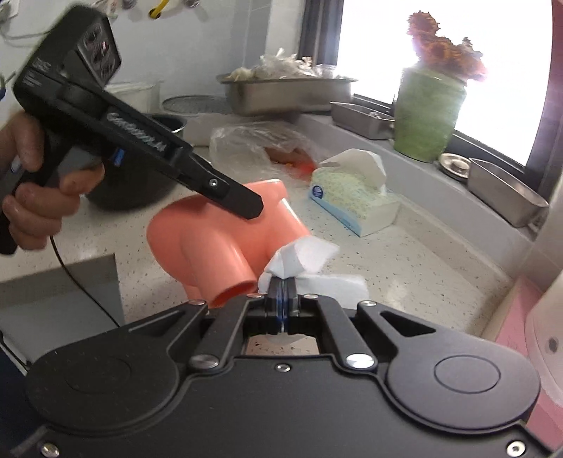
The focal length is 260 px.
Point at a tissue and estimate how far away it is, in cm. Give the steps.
Position in the image: (348, 181)
Endpoints: (335, 155), (369, 234)
Size in pixels = √((369 − 335)² + (234 − 155)²) = 86 px
Real size ≈ 13.0 cm
Depth = focal length × real size / size in pixels = 260 × 13.0 / 86 = 39.3 cm
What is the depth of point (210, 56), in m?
0.709
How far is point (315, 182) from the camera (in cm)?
43.6
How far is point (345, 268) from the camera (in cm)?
32.4
